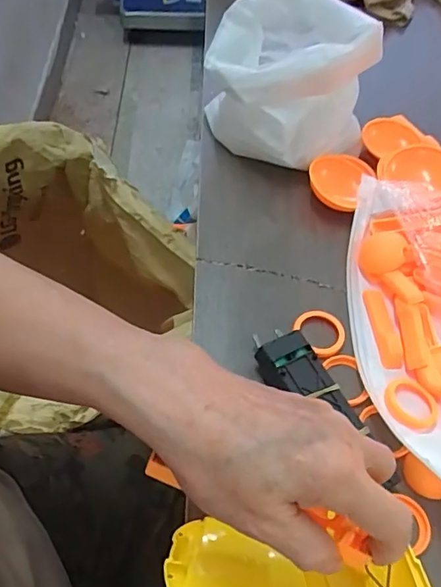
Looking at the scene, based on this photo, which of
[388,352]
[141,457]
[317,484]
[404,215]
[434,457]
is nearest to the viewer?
[317,484]

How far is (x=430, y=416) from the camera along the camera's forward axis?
0.33 m

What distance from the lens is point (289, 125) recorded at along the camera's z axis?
0.42 m

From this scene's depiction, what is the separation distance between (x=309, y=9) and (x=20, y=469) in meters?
0.45

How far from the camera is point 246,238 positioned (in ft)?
1.36

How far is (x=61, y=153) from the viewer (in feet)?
2.33

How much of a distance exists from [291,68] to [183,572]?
0.35 metres

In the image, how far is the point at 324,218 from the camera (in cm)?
43.0

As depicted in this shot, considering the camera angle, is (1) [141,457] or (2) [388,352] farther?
(1) [141,457]

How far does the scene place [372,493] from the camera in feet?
0.68

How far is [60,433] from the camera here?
1.625ft

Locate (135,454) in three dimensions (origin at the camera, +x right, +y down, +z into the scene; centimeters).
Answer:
(-8.1, 15.5, 48.8)

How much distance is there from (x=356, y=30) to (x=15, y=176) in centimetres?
46.2

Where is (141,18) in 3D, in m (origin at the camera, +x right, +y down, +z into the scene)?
(-0.262, -0.893, 1.777)

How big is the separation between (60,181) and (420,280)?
1.783 ft

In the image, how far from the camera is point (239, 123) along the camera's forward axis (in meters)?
0.44

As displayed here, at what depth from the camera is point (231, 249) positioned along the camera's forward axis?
1.332ft

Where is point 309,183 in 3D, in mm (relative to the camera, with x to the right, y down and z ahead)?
(72, -89, 442)

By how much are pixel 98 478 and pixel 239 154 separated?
31.2cm

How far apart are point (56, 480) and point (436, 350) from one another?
319 mm

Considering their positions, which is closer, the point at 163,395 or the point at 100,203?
the point at 163,395

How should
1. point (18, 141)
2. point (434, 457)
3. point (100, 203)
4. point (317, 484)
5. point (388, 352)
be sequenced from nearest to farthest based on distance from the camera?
point (317, 484) → point (434, 457) → point (388, 352) → point (18, 141) → point (100, 203)

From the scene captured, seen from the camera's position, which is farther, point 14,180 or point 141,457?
point 14,180
